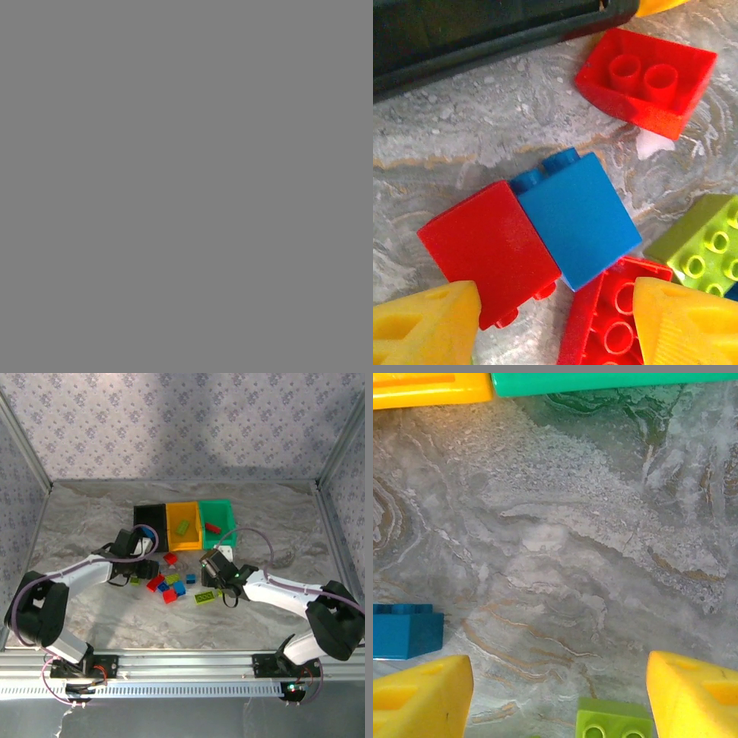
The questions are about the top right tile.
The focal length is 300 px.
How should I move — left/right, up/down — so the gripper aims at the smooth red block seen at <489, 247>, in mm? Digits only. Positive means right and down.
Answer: [-21, -11]
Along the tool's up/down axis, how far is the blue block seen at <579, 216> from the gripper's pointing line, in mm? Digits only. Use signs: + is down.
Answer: -16
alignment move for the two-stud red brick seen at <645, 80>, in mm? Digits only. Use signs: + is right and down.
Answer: [+37, -57]
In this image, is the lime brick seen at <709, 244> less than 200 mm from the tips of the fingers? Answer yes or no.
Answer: Yes
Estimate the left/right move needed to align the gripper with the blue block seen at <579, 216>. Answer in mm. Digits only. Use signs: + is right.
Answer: +9
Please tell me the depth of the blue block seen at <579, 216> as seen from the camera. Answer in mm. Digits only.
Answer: 105
